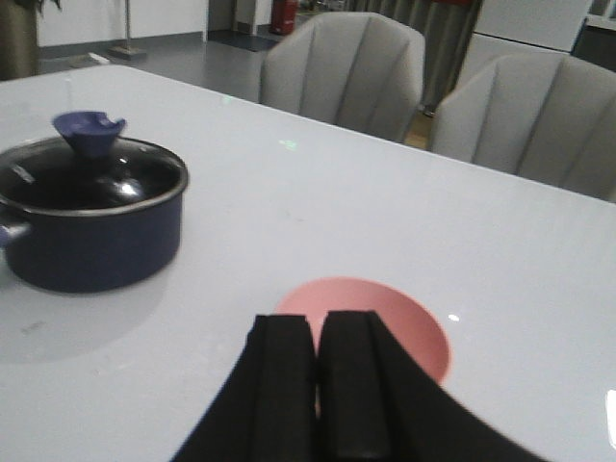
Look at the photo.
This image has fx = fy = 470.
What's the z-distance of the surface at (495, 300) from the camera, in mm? 510mm.
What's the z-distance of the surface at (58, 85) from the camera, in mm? 916mm.
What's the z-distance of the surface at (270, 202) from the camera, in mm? 628mm.
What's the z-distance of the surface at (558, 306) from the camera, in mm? 519mm.
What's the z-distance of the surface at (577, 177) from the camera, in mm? 1147mm.
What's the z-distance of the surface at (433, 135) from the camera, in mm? 1211mm.
